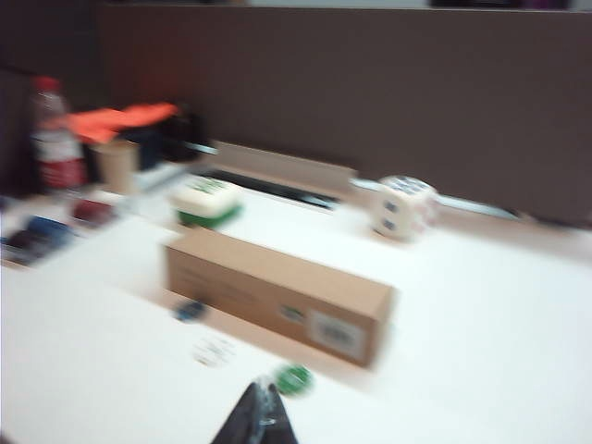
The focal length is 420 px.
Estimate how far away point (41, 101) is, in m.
0.71
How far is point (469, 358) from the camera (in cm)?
45.3
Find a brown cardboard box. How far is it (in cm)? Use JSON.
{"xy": [334, 310], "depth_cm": 42.9}
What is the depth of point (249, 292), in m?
0.48
